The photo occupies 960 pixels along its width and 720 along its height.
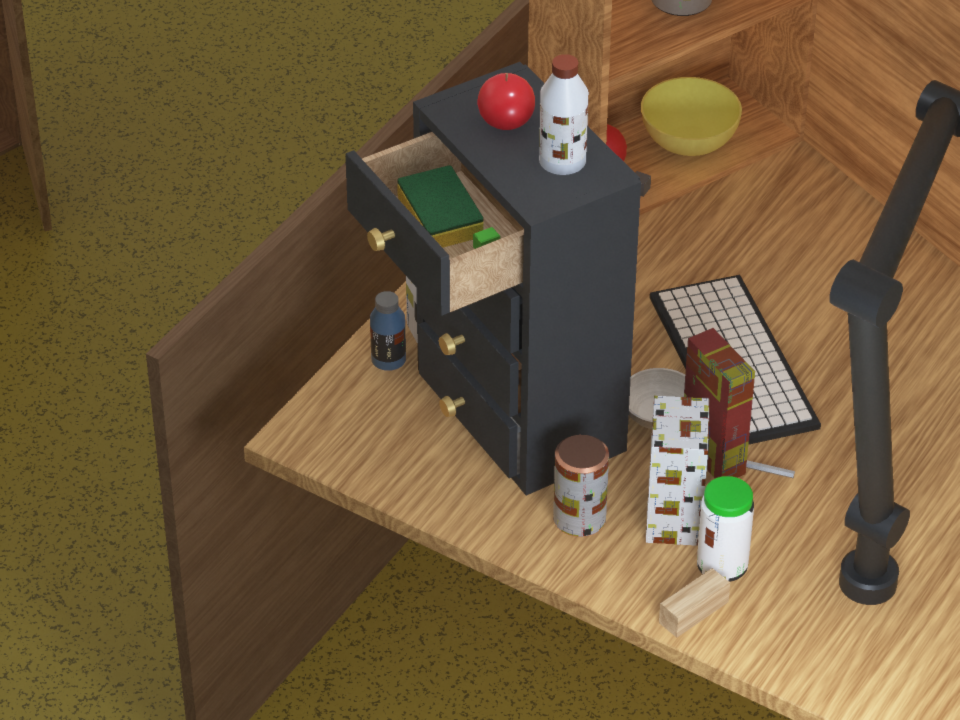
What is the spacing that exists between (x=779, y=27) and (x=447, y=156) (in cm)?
74.4

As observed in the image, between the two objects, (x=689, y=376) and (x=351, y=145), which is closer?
(x=689, y=376)

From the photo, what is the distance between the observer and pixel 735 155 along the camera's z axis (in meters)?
4.072

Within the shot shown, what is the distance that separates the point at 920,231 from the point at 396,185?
2.817 ft

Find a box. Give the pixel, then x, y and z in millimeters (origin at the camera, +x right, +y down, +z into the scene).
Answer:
(677, 469), at (239, 133, 3449)

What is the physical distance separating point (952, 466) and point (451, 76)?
0.940 m

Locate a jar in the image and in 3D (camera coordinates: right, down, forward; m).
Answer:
(725, 527), at (0.295, 0.201, 3.420)

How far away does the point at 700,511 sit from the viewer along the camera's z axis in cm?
349.6

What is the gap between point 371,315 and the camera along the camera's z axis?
3728mm

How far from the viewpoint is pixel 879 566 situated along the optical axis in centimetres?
344.0

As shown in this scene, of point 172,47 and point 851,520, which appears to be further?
point 172,47

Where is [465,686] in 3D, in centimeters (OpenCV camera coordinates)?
(-2.2, 49.7, 434.0)

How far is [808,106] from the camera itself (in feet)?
13.335

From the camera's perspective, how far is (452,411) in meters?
3.619

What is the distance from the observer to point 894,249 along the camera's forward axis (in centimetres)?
312.4

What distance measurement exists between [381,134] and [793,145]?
1.988 feet

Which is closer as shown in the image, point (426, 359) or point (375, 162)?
point (375, 162)

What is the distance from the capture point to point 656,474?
345.7cm

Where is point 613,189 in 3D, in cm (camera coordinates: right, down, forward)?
(15.6, -20.0, 333.8)
